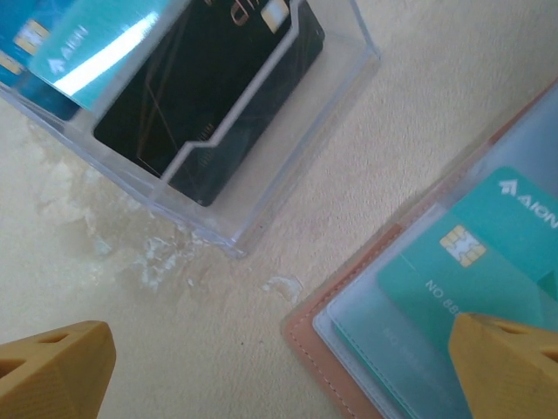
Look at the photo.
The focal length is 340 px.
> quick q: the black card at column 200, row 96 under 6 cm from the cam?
no
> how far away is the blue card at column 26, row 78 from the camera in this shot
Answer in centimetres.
12.6
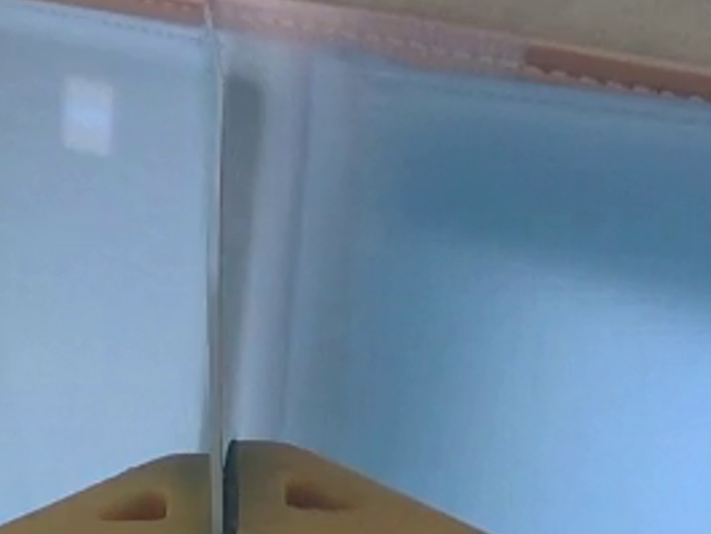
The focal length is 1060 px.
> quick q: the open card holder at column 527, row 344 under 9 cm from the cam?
no
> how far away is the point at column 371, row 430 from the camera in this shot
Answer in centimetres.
14.6
